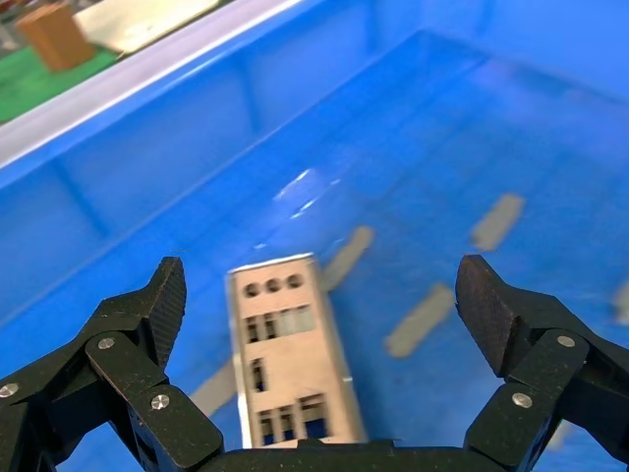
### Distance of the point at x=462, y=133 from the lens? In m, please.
0.298 metres or so.

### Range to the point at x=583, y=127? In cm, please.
Around 29.2 centimetres.

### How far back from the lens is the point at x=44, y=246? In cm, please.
That's 20.9 centimetres.

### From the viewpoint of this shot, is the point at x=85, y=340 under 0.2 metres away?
Yep.

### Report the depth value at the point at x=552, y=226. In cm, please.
Roughly 24.7 centimetres.

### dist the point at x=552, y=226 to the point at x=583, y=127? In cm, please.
9.1 centimetres

